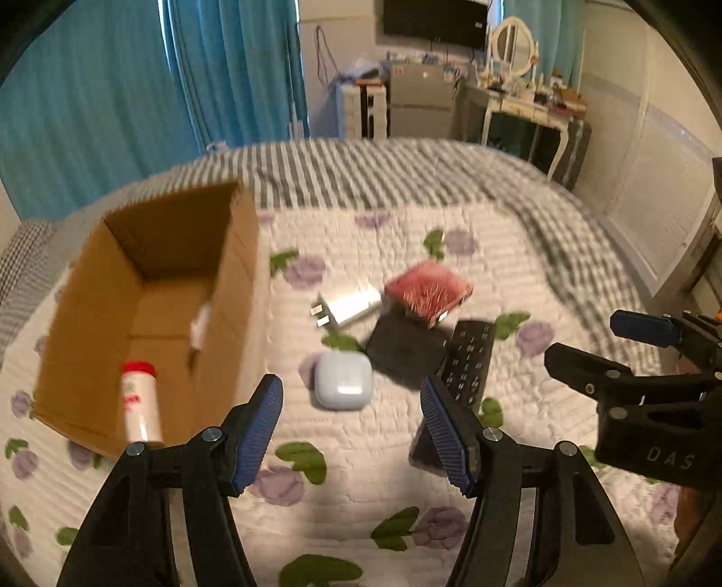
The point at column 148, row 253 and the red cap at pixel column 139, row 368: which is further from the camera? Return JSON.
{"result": "point at column 148, row 253"}
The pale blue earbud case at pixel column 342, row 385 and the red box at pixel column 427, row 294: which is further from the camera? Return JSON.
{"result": "red box"}
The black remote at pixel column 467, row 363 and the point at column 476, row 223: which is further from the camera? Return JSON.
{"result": "point at column 476, row 223"}
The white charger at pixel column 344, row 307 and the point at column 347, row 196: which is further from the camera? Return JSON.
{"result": "point at column 347, row 196"}
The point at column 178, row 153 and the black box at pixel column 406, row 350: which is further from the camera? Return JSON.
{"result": "point at column 178, row 153"}
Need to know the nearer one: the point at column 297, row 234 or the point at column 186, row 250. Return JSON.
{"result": "point at column 186, row 250"}
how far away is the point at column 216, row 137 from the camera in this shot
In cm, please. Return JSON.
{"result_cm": 168.9}
